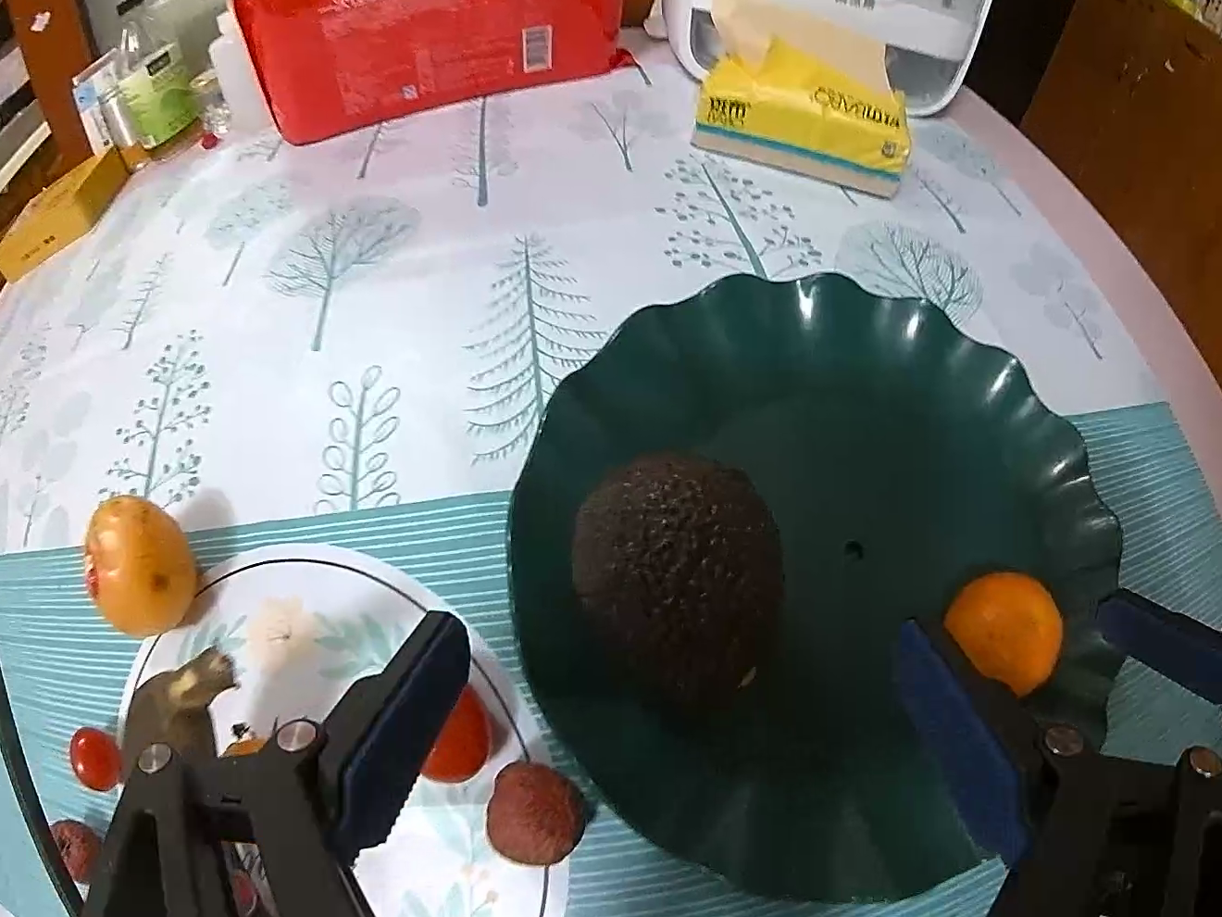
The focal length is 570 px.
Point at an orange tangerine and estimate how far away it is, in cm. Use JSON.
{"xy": [1003, 630], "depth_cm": 15.6}
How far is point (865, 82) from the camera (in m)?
0.30
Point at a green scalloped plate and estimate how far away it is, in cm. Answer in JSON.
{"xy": [863, 357], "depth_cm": 23.6}
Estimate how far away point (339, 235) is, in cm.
27.3
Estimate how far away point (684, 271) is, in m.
0.27
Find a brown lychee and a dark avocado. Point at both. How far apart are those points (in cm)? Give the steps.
Brown lychee: at (534, 812), depth ≈ 13.1 cm
Dark avocado: at (678, 579), depth ≈ 13.6 cm
Gap across the image ≈ 7.8 cm
Depth gap = 13.6 - 13.1 = 0.5 cm
Distance = √(gap across the image² + depth gap²) = √(7.8² + 0.5²) = 7.8 cm
